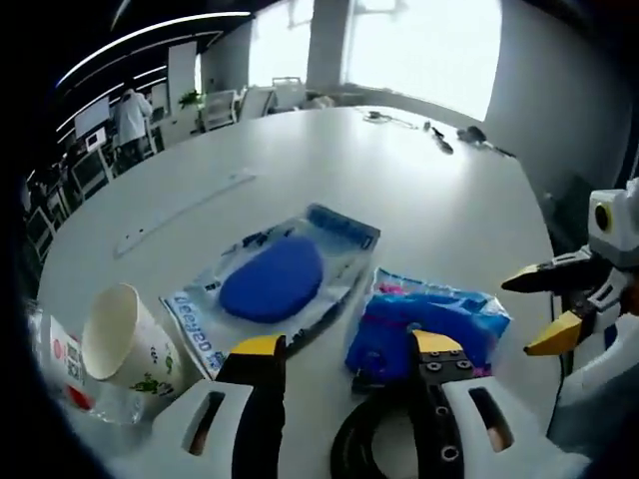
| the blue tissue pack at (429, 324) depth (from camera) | 131 mm |
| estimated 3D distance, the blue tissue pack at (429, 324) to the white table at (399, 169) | 374 mm |
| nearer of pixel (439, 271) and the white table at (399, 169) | pixel (439, 271) |
